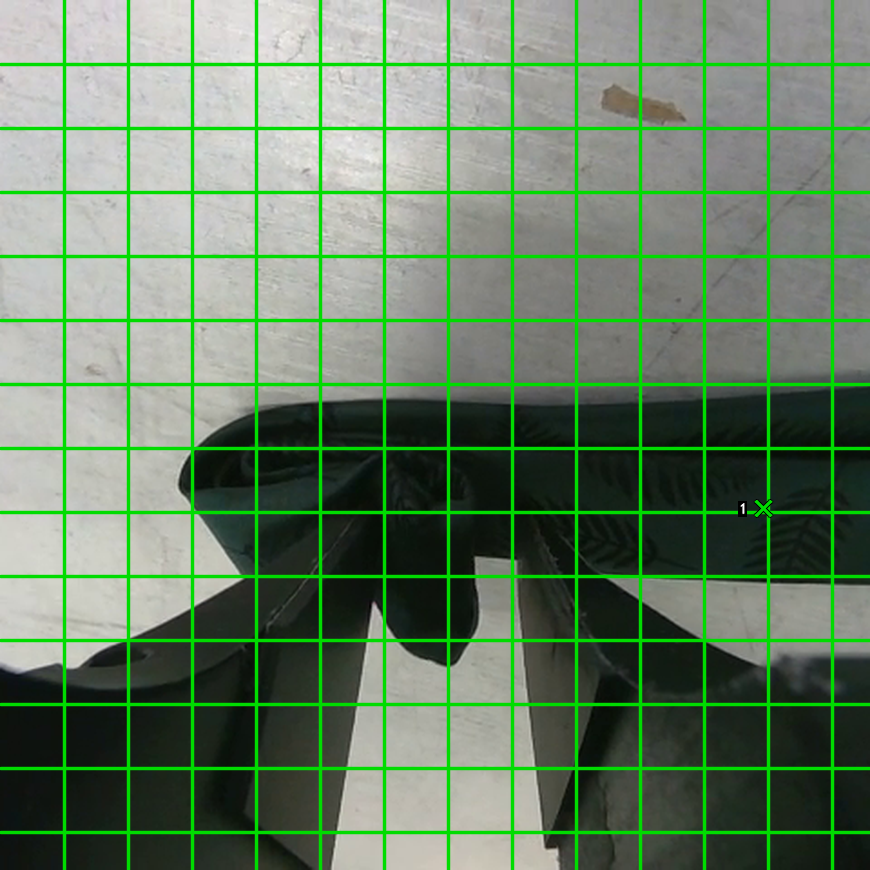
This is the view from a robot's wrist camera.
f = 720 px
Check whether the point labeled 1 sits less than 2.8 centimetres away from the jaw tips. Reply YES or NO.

NO

